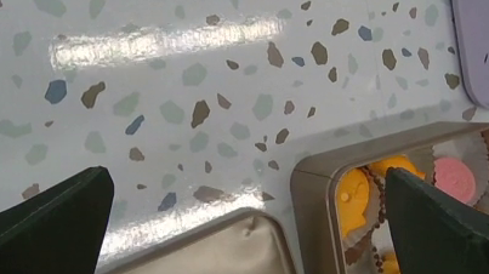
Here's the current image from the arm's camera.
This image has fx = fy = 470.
Operator: If the hand sits mid-frame, which side of it, right or left, has more room to spare because of the pink cookie? Return JSON.
Robot: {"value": "left"}
Operator: Could a small leftward step, from the camera's view, help line the gripper up with the pink cookie? Return JSON.
Robot: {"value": "no"}
